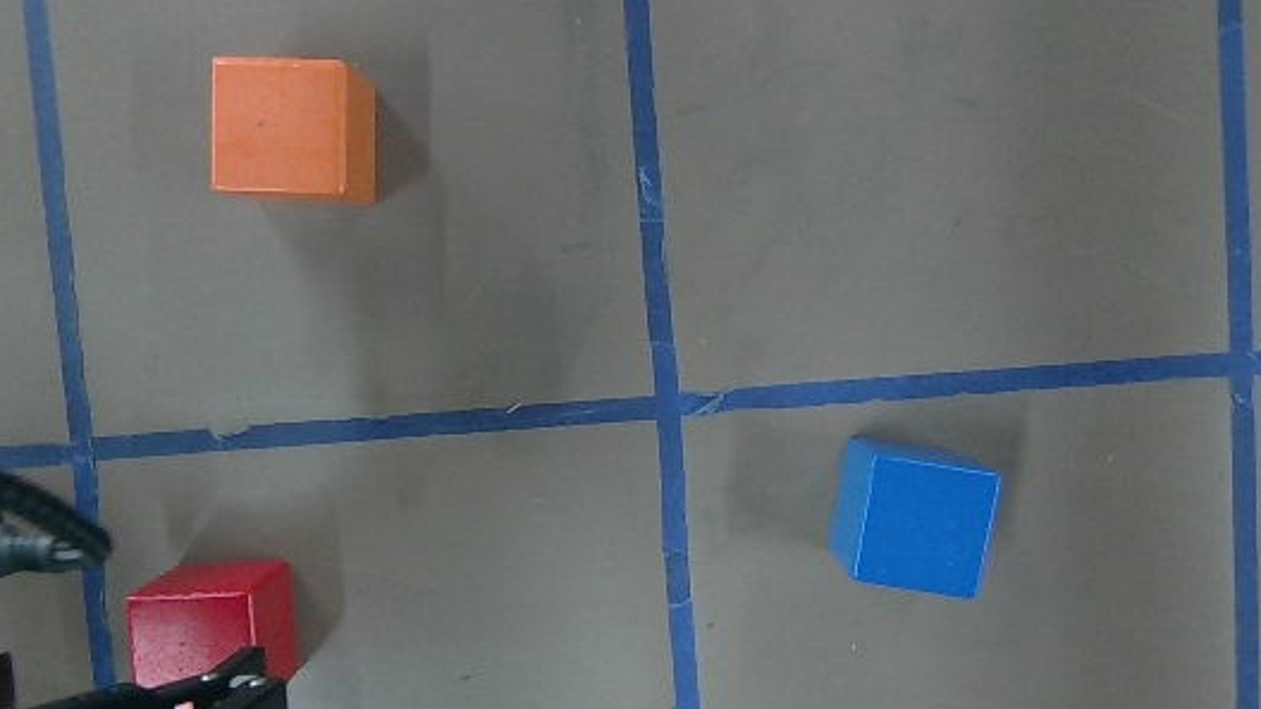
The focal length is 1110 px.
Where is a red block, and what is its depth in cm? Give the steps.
Location: (197, 614)
Endpoints: (129, 630), (293, 618)
Size in the image = √((293 - 129)² + (630 - 618)²) = 164 px
Real size ≈ 6.2 cm
Depth = focal length × real size / size in the image = 1110 × 6.2 / 164 = 42.0 cm
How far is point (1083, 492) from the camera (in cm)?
46.1
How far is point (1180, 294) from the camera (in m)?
0.453
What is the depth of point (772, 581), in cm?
46.6
